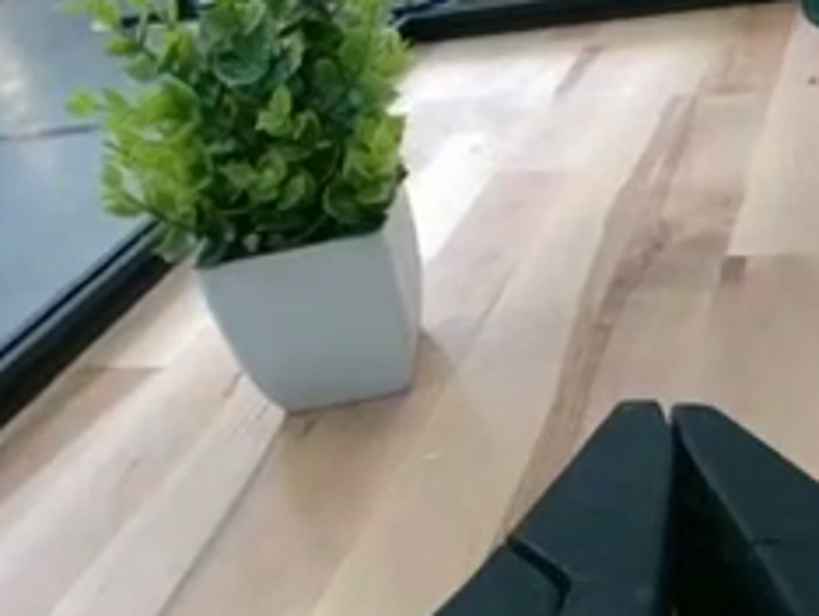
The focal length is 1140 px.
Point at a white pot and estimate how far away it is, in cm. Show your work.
Location: (313, 306)
Endpoints: (235, 356), (417, 284)
Apparent size = √((417 - 235)² + (356 - 284)²) = 196 px
Actual size ≈ 6.5 cm
Distance = focal length × actual size / apparent size = 1140 × 6.5 / 196 = 37.8 cm
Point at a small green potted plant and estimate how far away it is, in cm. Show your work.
Location: (257, 124)
Endpoints: (105, 127), (399, 136)
Apparent size = √((399 - 105)² + (136 - 127)²) = 294 px
Actual size ≈ 9.2 cm
Distance = focal length × actual size / apparent size = 1140 × 9.2 / 294 = 35.7 cm
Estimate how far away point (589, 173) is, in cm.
49.4
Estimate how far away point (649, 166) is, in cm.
48.7
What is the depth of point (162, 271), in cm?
50.5
